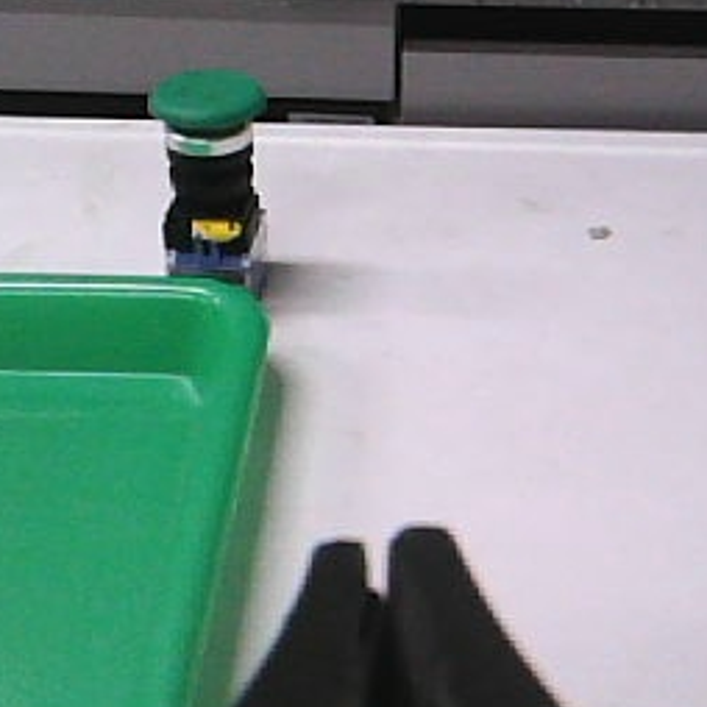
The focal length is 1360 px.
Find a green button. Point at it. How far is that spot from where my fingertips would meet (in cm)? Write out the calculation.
Where the fingertips would meet: pixel (400, 638), depth ≈ 11.7 cm
Green button: pixel (199, 101), depth ≈ 43.5 cm
Ahead = object depth - fingertip depth = 43.5 - 11.7 = 31.8 cm
Right of the fingertips ≈ -6.2 cm
Down from the fingertips ≈ -8.5 cm
Total distance = sqrt(ahead^2 + right^2 + down^2) = sqrt(31.8^2 + (-6.2)^2 + (-8.5)^2) = 33.5 cm
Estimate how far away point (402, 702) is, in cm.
9.0
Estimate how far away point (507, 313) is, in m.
0.47
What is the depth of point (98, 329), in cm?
43.3
